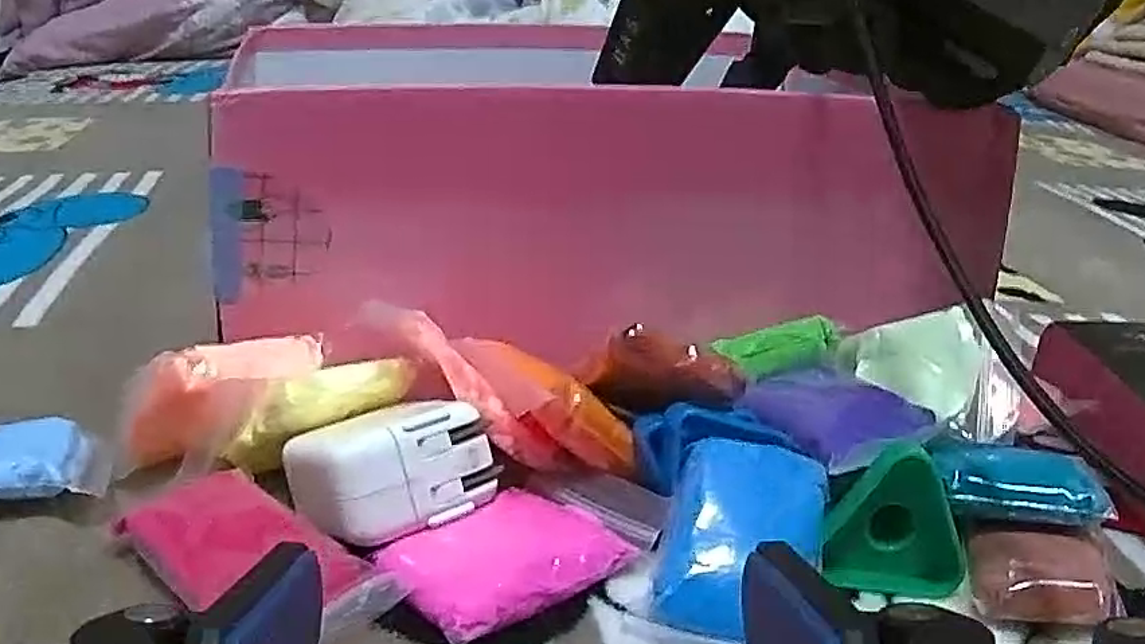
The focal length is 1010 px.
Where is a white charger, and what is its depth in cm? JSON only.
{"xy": [380, 477], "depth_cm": 23.5}
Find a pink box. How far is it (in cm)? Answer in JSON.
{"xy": [456, 174], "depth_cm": 28.6}
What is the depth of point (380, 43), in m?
0.46
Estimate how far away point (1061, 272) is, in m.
0.51
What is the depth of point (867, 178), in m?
0.32
